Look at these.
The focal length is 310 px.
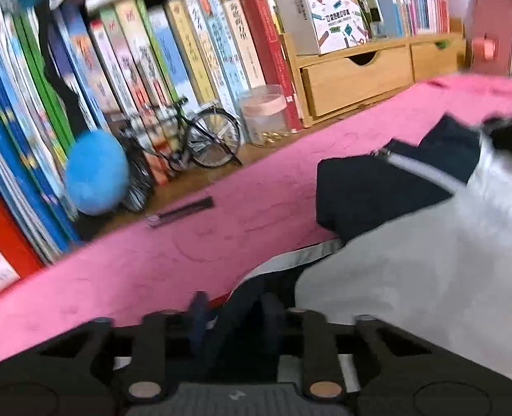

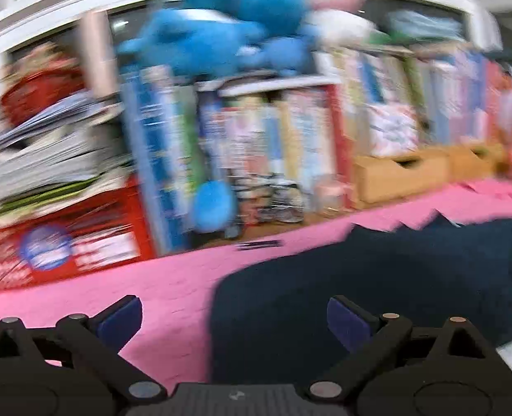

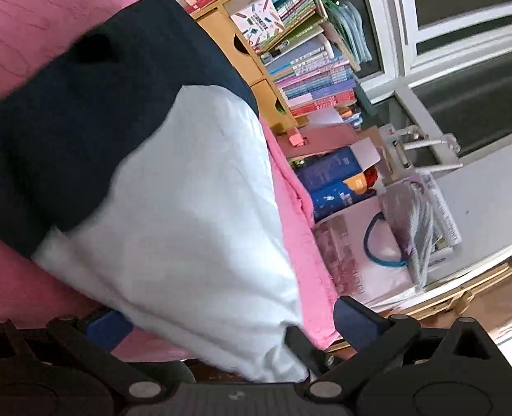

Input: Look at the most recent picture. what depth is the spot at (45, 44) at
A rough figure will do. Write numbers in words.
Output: fifteen centimetres
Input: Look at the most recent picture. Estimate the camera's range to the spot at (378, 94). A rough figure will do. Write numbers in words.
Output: one hundred ten centimetres
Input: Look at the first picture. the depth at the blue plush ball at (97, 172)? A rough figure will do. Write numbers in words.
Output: twenty-five centimetres
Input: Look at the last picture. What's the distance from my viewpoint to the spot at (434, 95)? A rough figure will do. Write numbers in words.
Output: one hundred twelve centimetres
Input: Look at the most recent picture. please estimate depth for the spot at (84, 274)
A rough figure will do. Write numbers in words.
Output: eleven centimetres
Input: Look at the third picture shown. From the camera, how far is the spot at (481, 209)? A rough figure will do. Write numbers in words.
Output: seventy-eight centimetres
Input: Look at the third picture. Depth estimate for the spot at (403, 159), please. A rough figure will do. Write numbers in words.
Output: eighty-nine centimetres
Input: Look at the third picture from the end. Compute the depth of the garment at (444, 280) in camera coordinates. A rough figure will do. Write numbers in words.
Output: thirteen centimetres
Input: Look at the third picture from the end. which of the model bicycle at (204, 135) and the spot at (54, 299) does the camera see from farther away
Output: the model bicycle at (204, 135)
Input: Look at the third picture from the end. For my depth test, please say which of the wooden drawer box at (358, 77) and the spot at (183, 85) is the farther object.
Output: the wooden drawer box at (358, 77)
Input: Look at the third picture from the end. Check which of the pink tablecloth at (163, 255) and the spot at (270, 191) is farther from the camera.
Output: the spot at (270, 191)
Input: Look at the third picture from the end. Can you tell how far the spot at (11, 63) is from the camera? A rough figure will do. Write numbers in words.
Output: twenty centimetres
